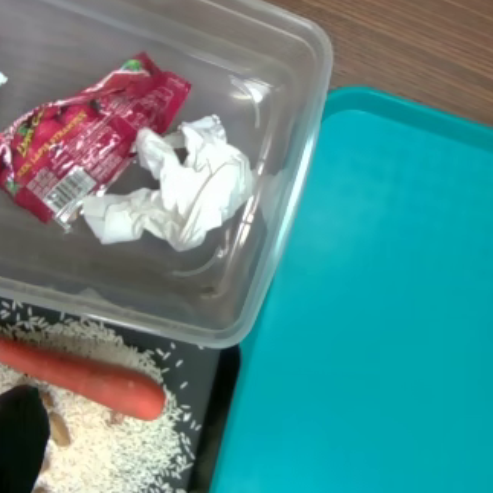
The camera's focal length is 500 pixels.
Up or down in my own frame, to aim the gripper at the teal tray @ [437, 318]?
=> down
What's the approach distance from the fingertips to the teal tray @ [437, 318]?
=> 26.1 cm
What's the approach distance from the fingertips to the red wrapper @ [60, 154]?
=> 24.3 cm
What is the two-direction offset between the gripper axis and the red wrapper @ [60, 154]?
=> 14.6 cm left and 2.1 cm down
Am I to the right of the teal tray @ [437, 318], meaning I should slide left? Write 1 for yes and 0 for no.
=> 0
